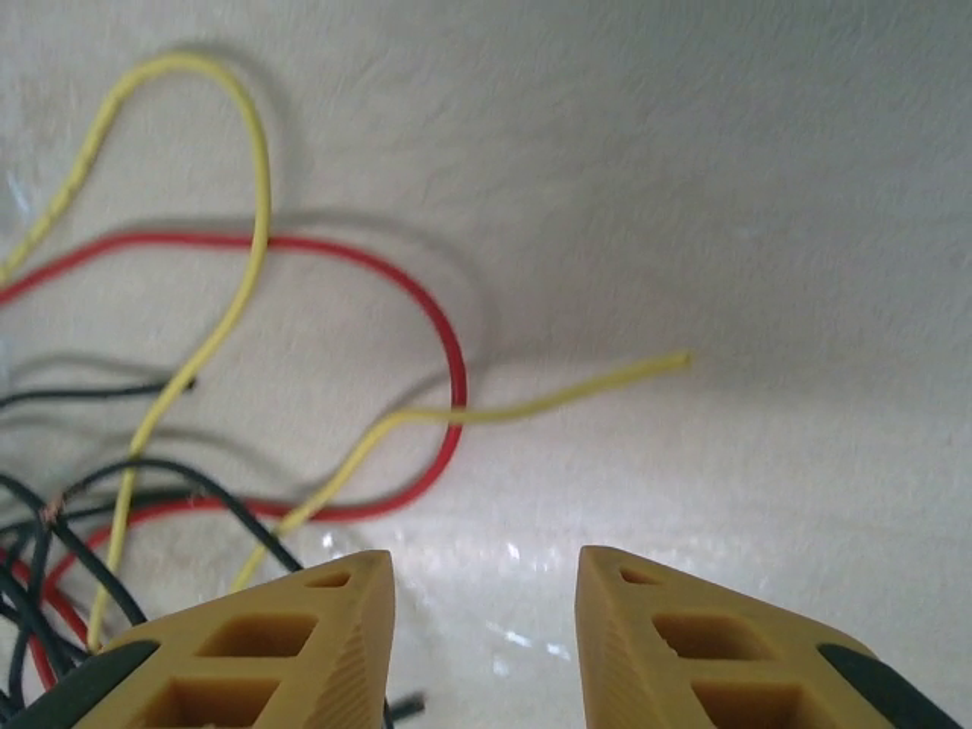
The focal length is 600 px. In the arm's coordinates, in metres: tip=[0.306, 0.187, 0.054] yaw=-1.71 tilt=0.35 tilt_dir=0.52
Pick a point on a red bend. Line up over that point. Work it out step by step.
Red bend: at (454, 356)
Where the gripper would land: (529, 474)
Error right in the picture ~ -0.017 m
Error up in the picture ~ 0.027 m
Picture right, in the arm's axes = (cos(yaw), sin(yaw)) = (cos(-1.71), sin(-1.71)) = (-0.139, -0.990)
Picture up, in the arm's axes = (-sin(yaw), cos(yaw)) = (0.990, -0.139)
Move = error right * picture right + error up * picture up = -0.017 * (-0.139, -0.990) + 0.027 * (0.990, -0.139) = (0.029, 0.013) m
Target = tip + move = (0.306, 0.187) + (0.029, 0.013) = (0.335, 0.200) m
Length of the move = sqrt(0.029**2 + 0.013**2) = 0.032 m
Already lined up (within 0.02 m)? 0.032 >= 0.02, so no
